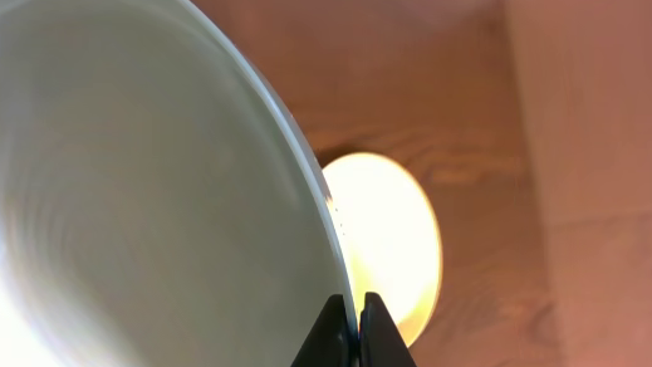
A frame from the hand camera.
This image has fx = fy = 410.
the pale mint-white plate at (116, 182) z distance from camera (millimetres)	132
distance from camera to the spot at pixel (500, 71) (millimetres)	661
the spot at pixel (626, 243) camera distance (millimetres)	561
